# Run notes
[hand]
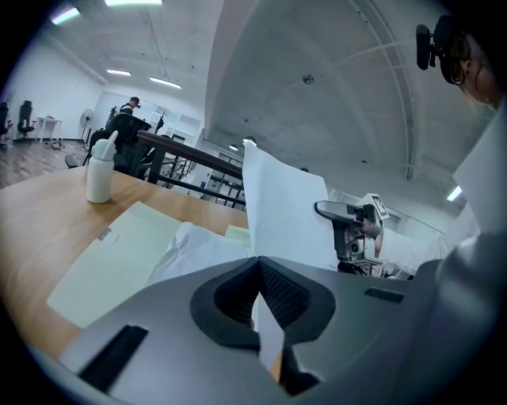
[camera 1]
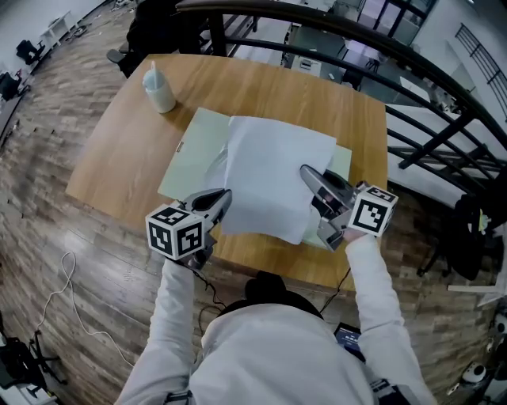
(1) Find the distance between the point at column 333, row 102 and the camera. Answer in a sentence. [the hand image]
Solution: The depth is 2.177 m.
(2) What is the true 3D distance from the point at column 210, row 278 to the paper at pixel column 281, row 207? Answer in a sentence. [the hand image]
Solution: The distance is about 0.140 m.
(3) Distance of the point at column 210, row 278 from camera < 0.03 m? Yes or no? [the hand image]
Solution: no
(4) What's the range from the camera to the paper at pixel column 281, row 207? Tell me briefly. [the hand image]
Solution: 0.181 m or so.
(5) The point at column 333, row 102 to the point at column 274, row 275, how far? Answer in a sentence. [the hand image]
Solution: It comes to 3.823 m.
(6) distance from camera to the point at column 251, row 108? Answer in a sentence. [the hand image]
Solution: The camera is 3.429 m from the point at column 251, row 108.
